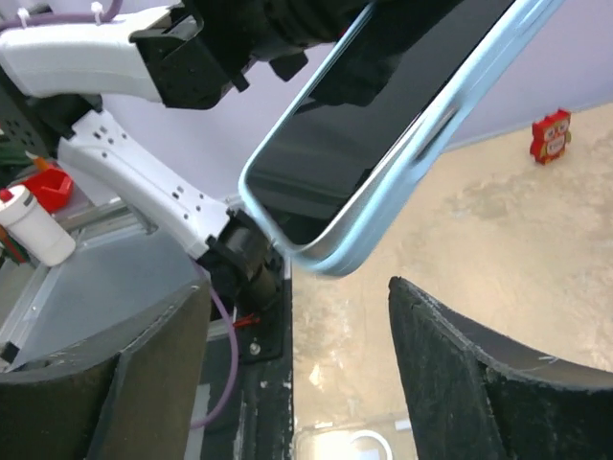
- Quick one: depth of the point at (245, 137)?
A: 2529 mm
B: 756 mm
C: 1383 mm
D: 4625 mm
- B
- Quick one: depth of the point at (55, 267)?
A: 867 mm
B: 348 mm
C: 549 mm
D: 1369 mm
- A
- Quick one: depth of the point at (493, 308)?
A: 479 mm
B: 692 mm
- A
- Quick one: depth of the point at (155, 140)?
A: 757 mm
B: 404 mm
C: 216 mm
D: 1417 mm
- A
